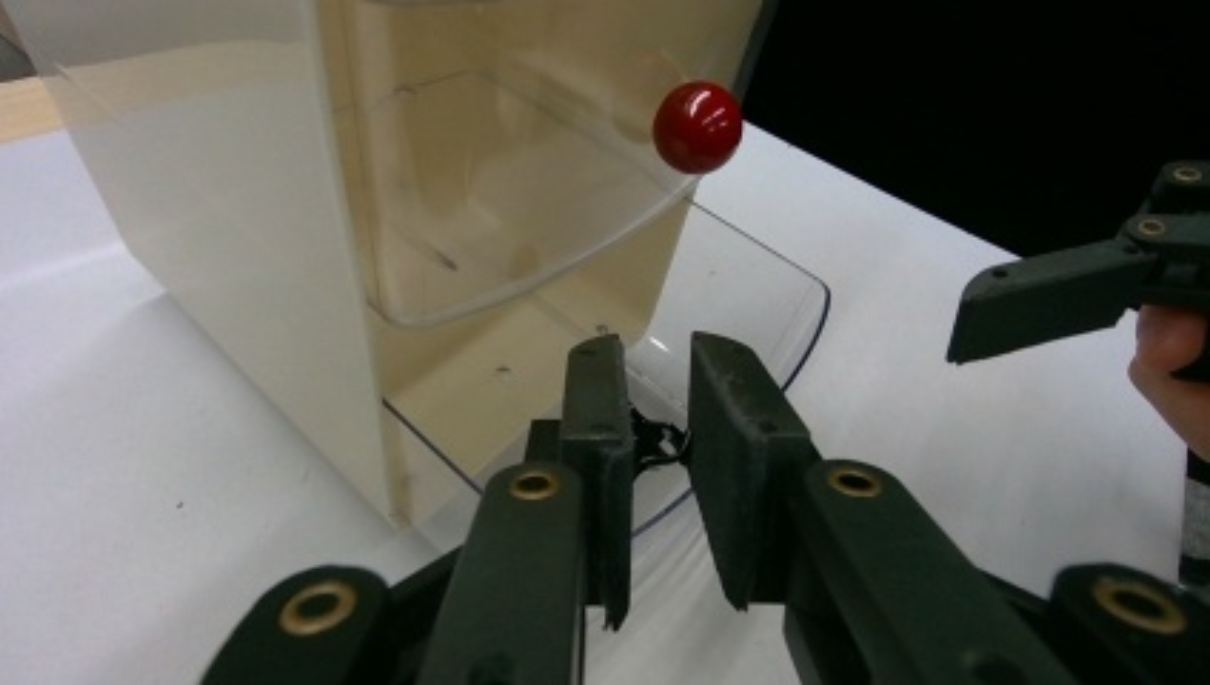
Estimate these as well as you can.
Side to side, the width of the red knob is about 16 millimetres.
